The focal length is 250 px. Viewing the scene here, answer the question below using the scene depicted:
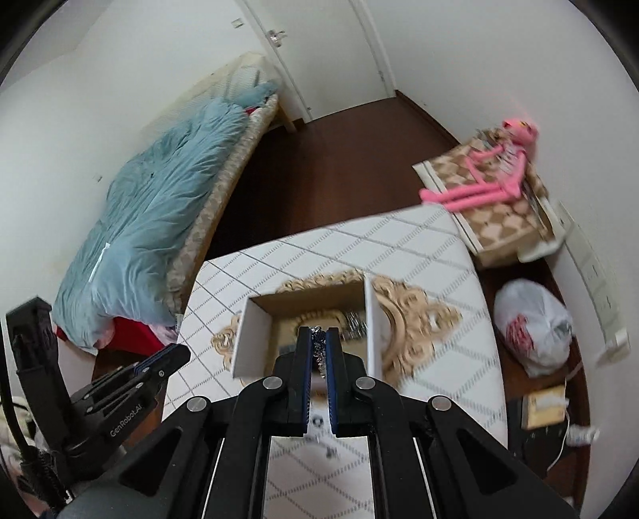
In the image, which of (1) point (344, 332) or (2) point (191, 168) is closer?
(1) point (344, 332)

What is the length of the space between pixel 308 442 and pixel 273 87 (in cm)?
218.5

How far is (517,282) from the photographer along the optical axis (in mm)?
558

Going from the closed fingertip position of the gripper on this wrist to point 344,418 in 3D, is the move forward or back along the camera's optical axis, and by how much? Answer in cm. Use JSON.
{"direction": "back", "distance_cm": 6.4}

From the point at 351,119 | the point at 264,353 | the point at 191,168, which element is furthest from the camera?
the point at 351,119

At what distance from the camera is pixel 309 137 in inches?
73.68

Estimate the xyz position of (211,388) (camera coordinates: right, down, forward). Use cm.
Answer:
(-18.2, 20.1, 36.3)

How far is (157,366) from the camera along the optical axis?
158 mm

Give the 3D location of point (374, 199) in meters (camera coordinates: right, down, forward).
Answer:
(0.274, -0.352, 1.135)

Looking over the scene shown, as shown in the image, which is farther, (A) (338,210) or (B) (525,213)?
(A) (338,210)

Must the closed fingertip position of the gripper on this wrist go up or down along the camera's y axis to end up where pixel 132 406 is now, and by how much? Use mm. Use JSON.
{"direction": "down", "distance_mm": 46}

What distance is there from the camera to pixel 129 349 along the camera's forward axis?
0.832 metres

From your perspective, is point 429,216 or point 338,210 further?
point 338,210

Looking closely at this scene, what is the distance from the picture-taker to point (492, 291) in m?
0.646

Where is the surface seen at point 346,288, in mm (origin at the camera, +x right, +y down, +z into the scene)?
(37, 21, 310)

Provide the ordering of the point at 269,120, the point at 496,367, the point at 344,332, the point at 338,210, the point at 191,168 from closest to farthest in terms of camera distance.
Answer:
the point at 496,367 < the point at 344,332 < the point at 191,168 < the point at 338,210 < the point at 269,120

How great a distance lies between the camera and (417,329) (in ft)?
0.977

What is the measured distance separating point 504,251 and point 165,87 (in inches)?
111.64

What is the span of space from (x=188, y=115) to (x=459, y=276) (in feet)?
7.772

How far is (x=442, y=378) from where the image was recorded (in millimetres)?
249

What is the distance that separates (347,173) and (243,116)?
704mm

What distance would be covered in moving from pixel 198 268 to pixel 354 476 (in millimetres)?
741

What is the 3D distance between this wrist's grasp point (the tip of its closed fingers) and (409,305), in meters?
0.230

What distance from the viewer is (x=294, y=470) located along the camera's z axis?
0.245 m

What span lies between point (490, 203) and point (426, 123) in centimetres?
118.1

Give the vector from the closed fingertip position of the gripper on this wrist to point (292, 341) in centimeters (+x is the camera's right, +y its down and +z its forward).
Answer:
(-3.8, 6.8, 23.1)

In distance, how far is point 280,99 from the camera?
74.39 inches
